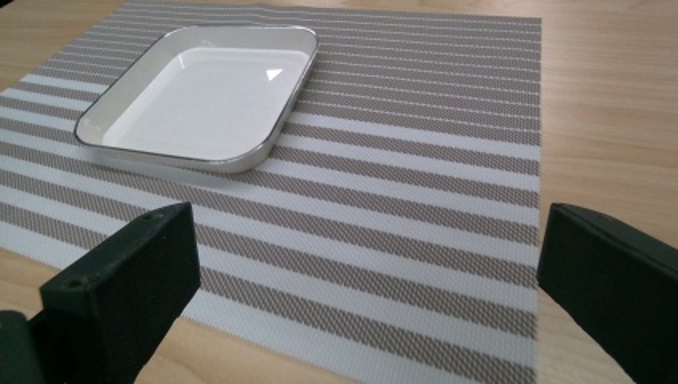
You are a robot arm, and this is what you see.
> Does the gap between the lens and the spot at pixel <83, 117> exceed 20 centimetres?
yes
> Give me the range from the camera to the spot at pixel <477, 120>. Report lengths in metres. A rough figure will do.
0.22 metres from the camera.
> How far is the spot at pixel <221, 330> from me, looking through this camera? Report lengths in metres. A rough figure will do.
Roughly 0.16 metres.
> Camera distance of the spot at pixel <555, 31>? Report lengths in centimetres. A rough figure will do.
Around 27 centimetres.
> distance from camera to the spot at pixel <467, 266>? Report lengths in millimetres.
I'd say 166 millimetres.
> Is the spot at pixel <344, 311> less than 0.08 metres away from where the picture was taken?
no
